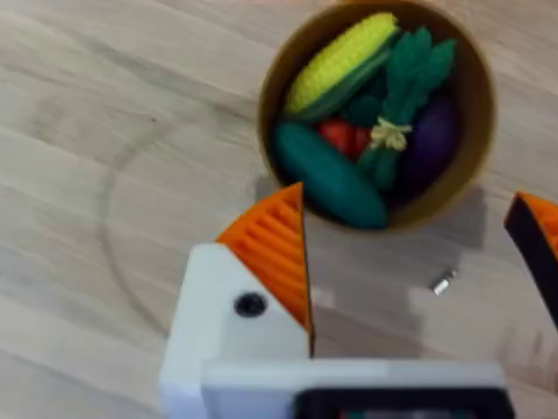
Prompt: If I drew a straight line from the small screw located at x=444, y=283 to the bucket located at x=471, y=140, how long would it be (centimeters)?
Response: Around 13.1 centimeters

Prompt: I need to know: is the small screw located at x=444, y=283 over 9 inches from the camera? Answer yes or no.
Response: Yes

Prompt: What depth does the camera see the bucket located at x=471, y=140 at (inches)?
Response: Around 10.5 inches

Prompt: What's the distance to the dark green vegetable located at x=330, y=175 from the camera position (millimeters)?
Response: Around 279 millimeters

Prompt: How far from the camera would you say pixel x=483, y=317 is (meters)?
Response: Around 0.339 meters

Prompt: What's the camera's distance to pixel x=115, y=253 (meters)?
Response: Around 0.365 meters

